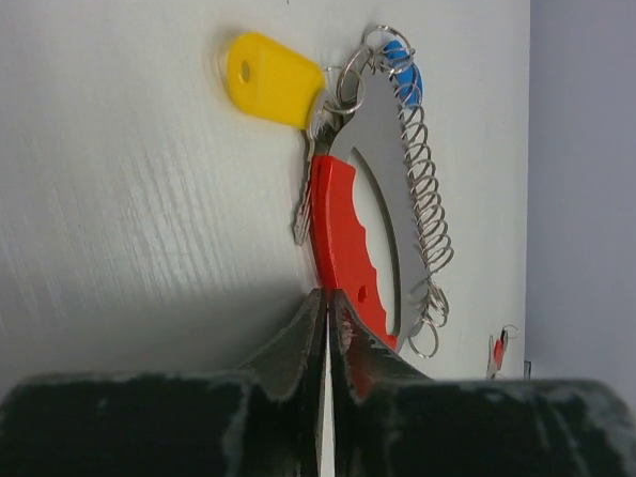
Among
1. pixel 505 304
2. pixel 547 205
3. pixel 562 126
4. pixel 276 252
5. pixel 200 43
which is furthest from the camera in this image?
pixel 547 205

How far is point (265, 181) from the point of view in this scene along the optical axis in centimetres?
11.9

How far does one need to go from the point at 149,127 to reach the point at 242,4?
44mm

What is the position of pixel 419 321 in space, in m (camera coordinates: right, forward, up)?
(0.058, 0.236, -0.047)

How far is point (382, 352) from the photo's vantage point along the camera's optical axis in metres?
0.088

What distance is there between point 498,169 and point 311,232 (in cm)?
32.4

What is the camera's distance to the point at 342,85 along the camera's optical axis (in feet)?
0.483

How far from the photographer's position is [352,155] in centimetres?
15.8

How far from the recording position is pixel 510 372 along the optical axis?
1.916ft

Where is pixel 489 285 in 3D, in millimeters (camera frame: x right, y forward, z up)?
(166, 399, -45)

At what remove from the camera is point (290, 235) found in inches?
5.11

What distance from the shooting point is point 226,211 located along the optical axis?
0.107 meters

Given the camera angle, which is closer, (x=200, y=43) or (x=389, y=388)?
(x=389, y=388)

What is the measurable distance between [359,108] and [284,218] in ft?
0.195

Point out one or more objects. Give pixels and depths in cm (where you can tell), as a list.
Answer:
- keyring [352, 236]
- blue key [402, 76]: 18.9 cm
- yellow key [272, 79]: 11.2 cm

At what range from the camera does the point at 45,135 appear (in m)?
0.071

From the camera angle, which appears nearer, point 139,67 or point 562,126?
point 139,67
